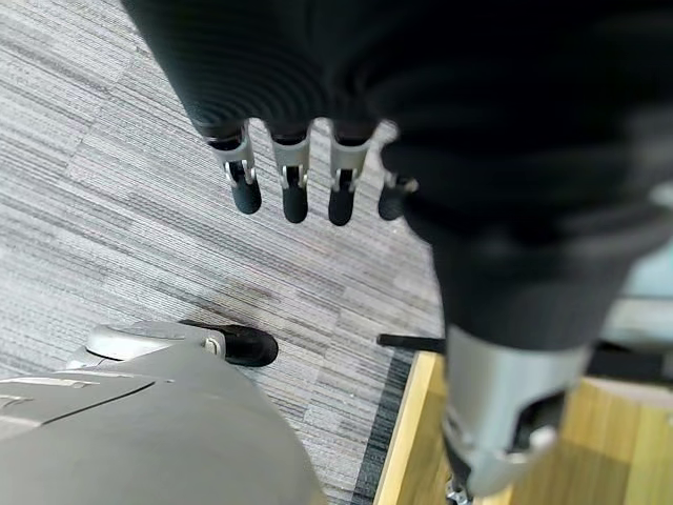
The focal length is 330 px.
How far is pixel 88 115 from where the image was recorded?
1.769ft

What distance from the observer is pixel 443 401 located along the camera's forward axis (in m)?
0.545

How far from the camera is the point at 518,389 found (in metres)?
0.062

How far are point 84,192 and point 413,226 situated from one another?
0.642 metres

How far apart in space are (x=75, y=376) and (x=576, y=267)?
0.191 metres

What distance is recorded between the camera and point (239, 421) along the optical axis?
0.126 meters

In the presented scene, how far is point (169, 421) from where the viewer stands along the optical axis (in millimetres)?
106

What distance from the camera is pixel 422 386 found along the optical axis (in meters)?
0.539

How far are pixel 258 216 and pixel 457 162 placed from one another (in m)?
0.586

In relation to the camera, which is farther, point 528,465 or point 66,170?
point 66,170

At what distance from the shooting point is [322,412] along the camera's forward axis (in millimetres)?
594

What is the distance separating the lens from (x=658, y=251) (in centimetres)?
5.0

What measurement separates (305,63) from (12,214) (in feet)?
2.163

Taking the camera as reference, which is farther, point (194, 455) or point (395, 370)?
point (395, 370)

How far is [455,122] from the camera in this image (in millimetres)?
50

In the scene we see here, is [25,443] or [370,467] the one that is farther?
[370,467]

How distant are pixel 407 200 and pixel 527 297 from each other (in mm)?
27

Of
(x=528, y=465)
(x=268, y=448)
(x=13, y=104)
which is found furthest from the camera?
(x=13, y=104)

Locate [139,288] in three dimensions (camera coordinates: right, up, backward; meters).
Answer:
(-0.332, -0.025, -0.532)

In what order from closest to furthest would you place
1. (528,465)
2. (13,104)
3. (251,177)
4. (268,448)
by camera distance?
1. (528,465)
2. (268,448)
3. (251,177)
4. (13,104)

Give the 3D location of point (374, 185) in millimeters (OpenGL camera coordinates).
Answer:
(62, 183, -685)

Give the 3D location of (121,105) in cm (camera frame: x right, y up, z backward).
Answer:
(-37.9, 28.5, -55.6)

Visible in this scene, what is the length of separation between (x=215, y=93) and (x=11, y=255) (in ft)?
2.039
